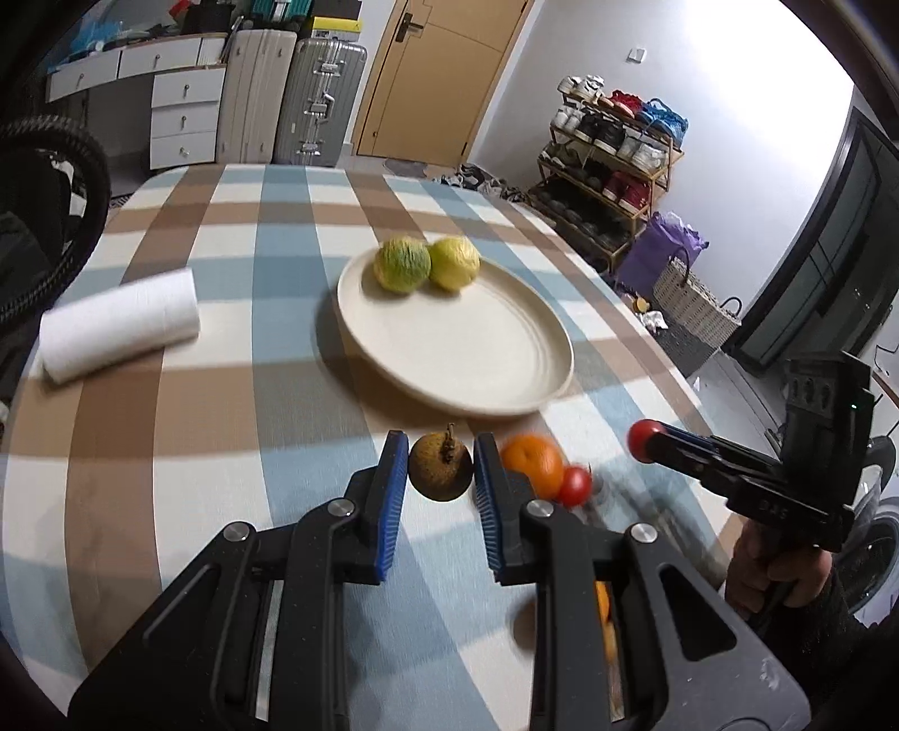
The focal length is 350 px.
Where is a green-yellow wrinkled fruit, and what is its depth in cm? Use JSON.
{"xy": [400, 260], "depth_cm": 26.8}
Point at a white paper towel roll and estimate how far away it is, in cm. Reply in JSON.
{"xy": [157, 308], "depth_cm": 15.9}
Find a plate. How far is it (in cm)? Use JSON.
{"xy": [488, 348], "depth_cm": 28.6}
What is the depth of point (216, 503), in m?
0.135
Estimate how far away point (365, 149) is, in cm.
213.6
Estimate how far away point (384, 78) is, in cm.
174.2
